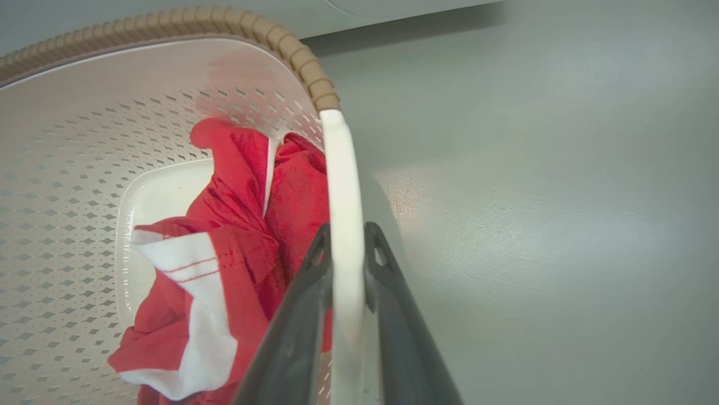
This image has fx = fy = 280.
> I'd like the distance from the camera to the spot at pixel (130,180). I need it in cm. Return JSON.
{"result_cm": 23.4}
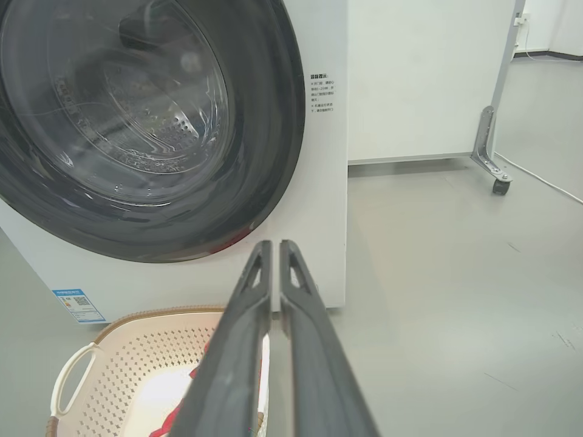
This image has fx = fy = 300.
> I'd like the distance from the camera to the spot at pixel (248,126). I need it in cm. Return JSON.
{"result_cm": 39.9}
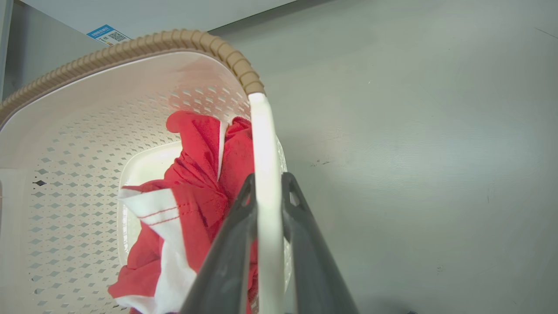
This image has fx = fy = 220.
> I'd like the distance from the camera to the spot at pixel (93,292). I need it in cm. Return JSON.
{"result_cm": 23.3}
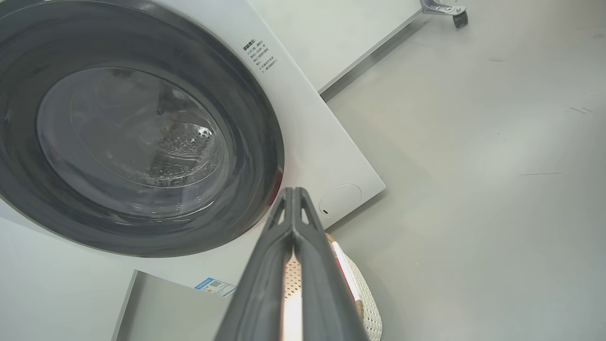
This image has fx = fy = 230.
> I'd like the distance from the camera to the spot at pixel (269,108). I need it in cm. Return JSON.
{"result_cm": 37.2}
